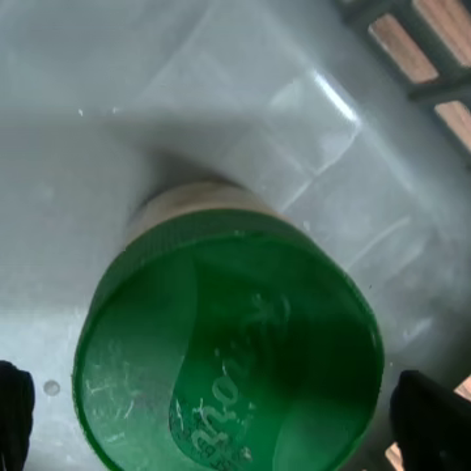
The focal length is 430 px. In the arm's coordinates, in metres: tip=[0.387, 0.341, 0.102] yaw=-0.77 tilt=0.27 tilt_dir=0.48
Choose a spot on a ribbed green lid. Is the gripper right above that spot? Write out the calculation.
Ribbed green lid: pixel (228, 370)
Spot straight below the gripper: (206, 387)
Offset right in the picture ≈ 0.004 m
Offset up in the picture ≈ 0.007 m
Picture right, in the arm's axes = (cos(yaw), sin(yaw)) = (cos(-0.77), sin(-0.77)) = (0.718, -0.696)
Picture up, in the arm's axes = (-sin(yaw), cos(yaw)) = (0.696, 0.718)
Move = offset right × picture right + offset up × picture up = 0.004 × (0.718, -0.696) + 0.007 × (0.696, 0.718) = (0.008, 0.002) m
Target = tip + move = (0.387, 0.341) + (0.008, 0.002) = (0.395, 0.343) m
Length of the move = √(0.008² + 0.002²) = 0.008 m
Lined up (within 0.02 m)? 0.008 < 0.02, so yes
